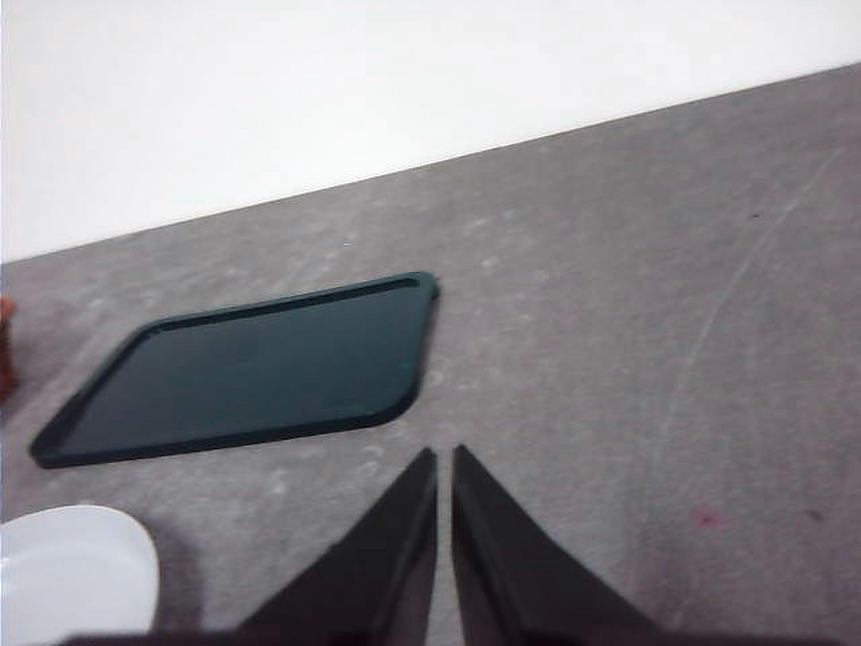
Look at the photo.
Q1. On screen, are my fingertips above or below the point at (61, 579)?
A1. The fingertips appear above the point at (61, 579) in the picture.

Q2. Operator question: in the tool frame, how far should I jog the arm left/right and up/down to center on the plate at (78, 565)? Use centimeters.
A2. It's 18.0 centimeters left and 14.9 centimeters down in the gripper's frame.

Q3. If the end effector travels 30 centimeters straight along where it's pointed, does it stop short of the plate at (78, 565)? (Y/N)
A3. N

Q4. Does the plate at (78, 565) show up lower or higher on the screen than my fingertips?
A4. In the picture, the plate at (78, 565) appears lower than the fingertips.

